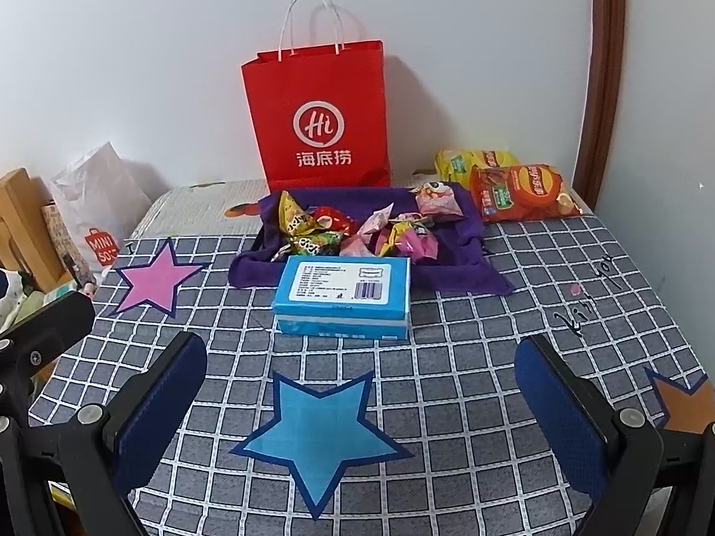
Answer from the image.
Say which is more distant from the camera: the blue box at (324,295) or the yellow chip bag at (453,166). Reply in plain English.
Of the blue box at (324,295) and the yellow chip bag at (453,166), the camera is farther from the yellow chip bag.
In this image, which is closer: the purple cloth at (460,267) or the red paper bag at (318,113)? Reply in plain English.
Comparing how far the purple cloth at (460,267) and the red paper bag at (318,113) are from the camera, the nearer is the purple cloth.
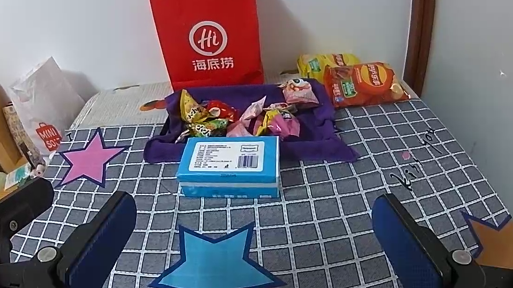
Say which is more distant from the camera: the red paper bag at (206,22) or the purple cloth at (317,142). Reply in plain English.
Of the red paper bag at (206,22) and the purple cloth at (317,142), the camera is farther from the red paper bag.
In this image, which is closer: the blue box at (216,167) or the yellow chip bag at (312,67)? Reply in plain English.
Comparing how far the blue box at (216,167) and the yellow chip bag at (312,67) are from the camera, the nearer is the blue box.
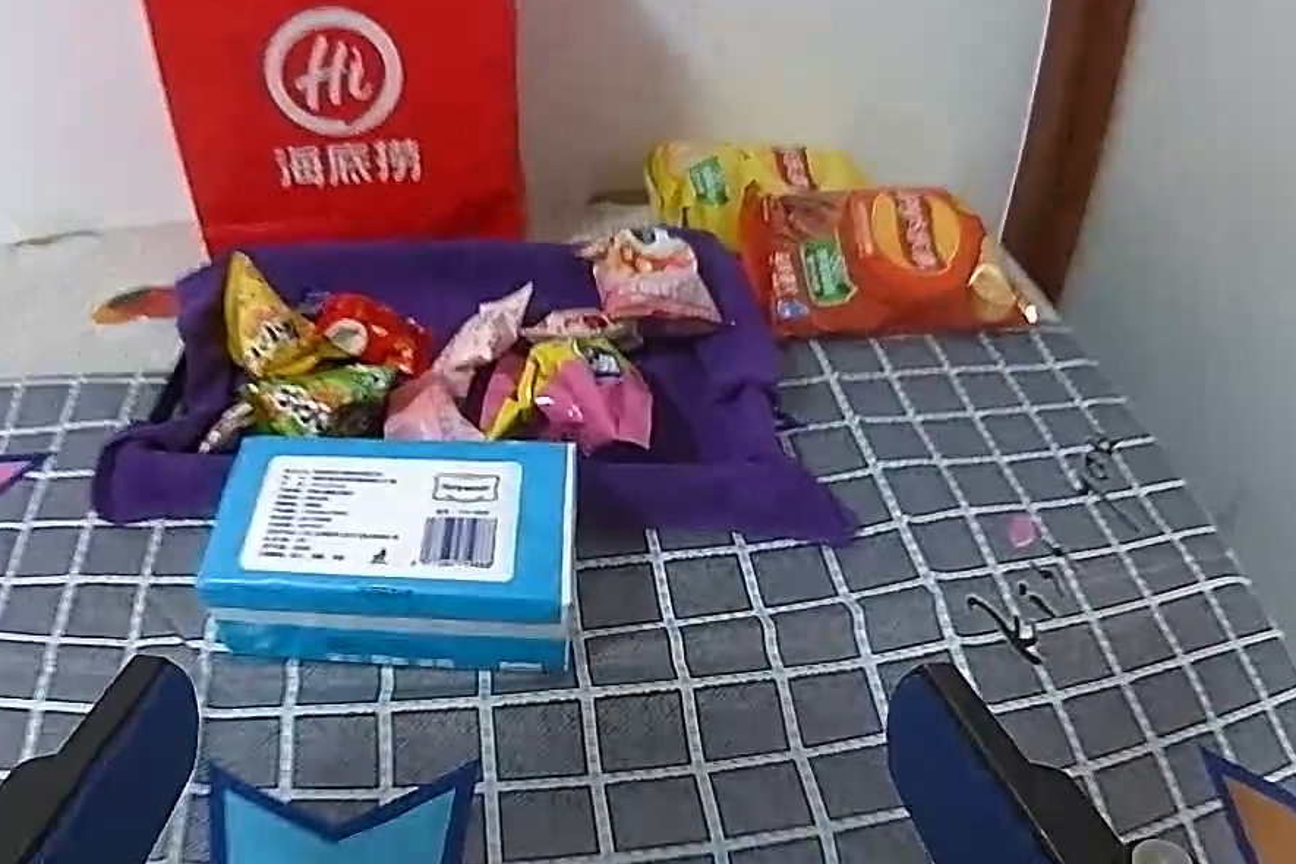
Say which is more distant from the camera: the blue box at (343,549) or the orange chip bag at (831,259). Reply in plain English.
Of the blue box at (343,549) and the orange chip bag at (831,259), the camera is farther from the orange chip bag.
